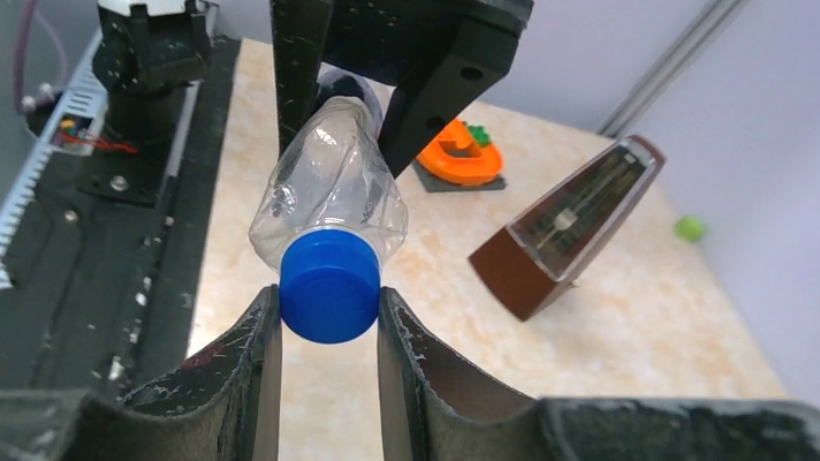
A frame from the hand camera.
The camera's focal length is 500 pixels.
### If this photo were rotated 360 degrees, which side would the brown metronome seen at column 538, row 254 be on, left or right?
right

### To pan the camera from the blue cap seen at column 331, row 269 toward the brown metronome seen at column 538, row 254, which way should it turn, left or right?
right

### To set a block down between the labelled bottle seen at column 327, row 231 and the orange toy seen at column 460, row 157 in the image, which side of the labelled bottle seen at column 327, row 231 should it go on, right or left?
right

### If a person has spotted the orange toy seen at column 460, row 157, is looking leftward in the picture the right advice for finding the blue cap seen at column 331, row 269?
yes

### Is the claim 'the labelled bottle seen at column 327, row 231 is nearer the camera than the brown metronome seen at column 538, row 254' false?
no

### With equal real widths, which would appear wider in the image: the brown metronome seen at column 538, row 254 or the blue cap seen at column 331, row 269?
the blue cap

